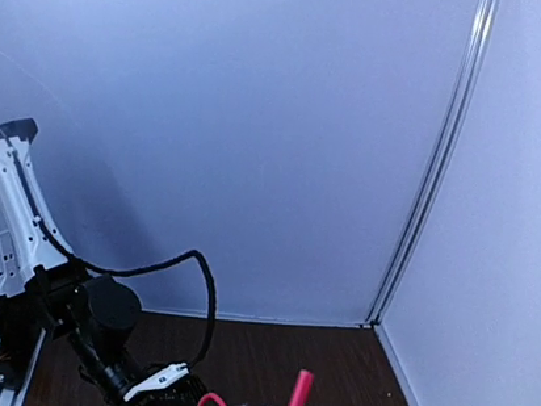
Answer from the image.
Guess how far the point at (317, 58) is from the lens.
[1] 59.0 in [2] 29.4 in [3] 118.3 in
[2]
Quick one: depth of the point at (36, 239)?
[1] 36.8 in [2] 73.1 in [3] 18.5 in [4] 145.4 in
[3]
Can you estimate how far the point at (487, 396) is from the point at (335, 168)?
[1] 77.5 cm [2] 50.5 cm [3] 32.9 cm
[2]
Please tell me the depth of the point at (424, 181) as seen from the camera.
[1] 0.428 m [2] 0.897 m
[2]
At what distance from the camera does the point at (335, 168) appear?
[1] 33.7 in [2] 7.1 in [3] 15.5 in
[1]
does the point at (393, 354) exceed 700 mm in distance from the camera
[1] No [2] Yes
[2]
